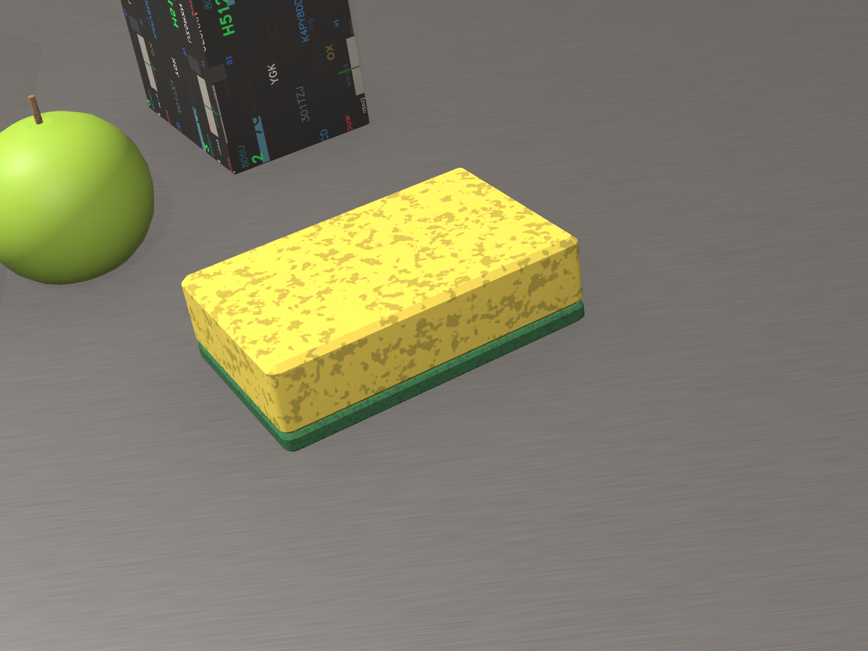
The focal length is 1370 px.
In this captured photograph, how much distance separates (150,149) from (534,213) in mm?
227

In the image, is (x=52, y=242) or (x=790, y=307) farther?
(x=52, y=242)

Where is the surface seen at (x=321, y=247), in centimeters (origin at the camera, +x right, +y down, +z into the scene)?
(-3.6, -2.5, 43.9)

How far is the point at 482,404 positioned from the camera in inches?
16.06

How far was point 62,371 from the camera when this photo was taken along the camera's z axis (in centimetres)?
45.5

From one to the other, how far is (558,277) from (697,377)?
54mm

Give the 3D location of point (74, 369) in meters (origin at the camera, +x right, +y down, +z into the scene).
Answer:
(-0.120, 0.015, 0.455)

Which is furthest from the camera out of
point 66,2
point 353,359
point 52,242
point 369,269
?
point 66,2

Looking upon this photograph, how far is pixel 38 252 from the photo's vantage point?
1.553 feet

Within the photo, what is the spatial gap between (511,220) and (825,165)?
13.9 centimetres

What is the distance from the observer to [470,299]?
410 mm

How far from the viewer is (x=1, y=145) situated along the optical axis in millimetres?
476

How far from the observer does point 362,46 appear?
2.183 ft

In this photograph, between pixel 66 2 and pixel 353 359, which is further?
pixel 66 2

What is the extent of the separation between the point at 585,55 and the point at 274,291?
25.7 centimetres

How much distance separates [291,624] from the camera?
34.2 cm

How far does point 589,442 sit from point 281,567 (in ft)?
0.306

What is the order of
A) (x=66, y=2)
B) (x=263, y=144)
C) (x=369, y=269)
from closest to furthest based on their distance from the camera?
(x=369, y=269)
(x=263, y=144)
(x=66, y=2)

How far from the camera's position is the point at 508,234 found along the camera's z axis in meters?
0.430

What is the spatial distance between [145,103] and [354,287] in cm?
26.9

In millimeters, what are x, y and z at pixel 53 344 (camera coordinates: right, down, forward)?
(-131, 7, 471)

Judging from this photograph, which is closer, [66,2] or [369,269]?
[369,269]

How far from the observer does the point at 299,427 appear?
1.302 ft
